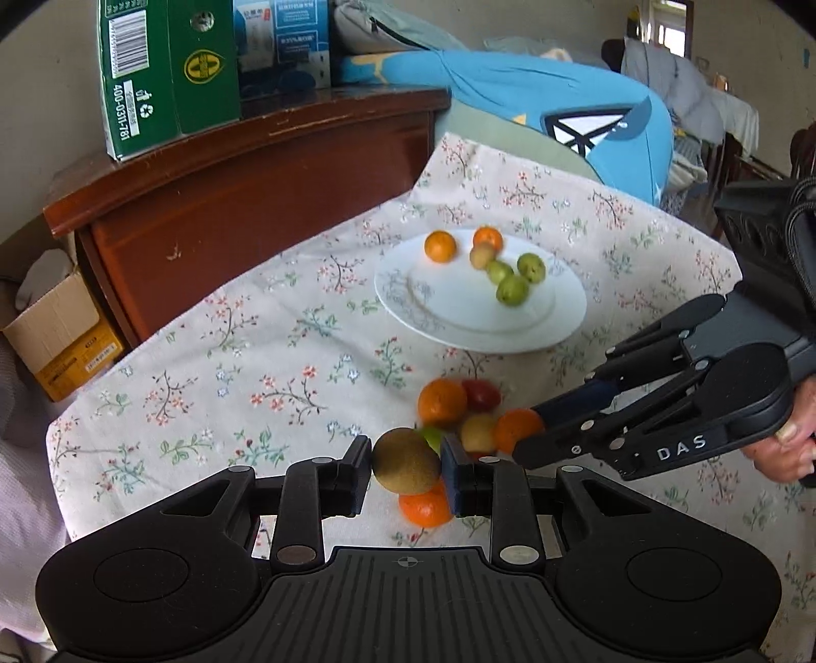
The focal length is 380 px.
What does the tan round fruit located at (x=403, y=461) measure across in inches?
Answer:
Approx. 1.0 in.
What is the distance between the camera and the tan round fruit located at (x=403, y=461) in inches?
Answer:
Approx. 5.7 in.
